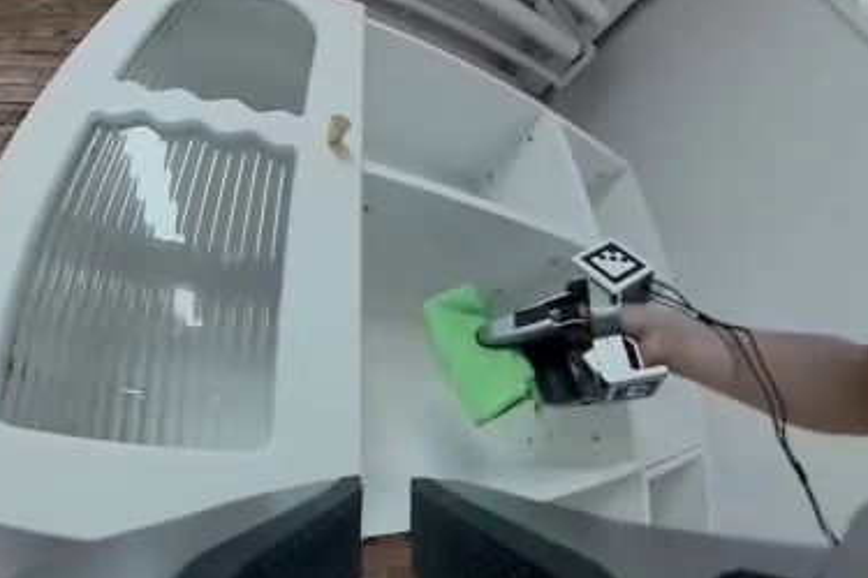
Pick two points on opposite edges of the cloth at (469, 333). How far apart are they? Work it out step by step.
Real size ≈ 14.7 cm
Edges: (447, 291), (509, 410)
Size in the image = √((509 - 447)² + (410 - 291)²) = 134 px
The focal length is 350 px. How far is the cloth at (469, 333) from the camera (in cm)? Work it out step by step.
Depth = focal length · real size / size in the image = 350 · 14.7 / 134 = 38.4 cm
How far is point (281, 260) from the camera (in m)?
0.251
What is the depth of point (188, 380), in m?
0.200
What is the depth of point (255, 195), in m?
0.261
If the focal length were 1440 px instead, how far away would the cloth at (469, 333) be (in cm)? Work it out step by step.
Depth = focal length · real size / size in the image = 1440 · 14.7 / 134 = 158.0 cm
